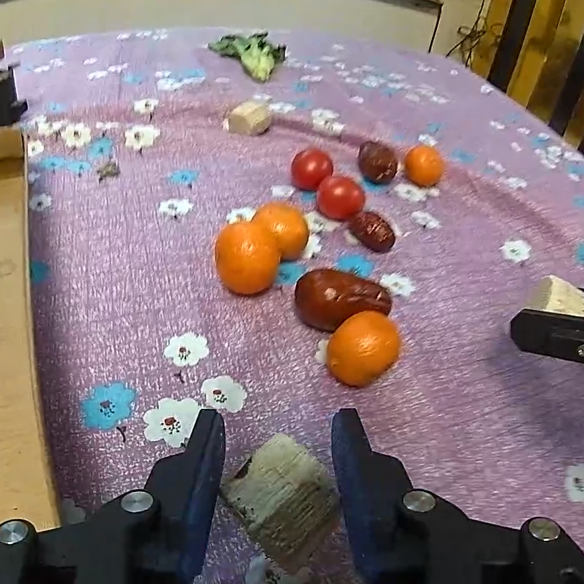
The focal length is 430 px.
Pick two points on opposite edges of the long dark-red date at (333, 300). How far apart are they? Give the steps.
Actual size ~ 4.8 cm
Edges: (293, 300), (391, 300)
Apparent size = 391 - 293 = 98 px
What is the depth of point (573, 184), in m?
0.404
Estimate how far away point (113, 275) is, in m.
0.215
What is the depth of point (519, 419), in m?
0.185
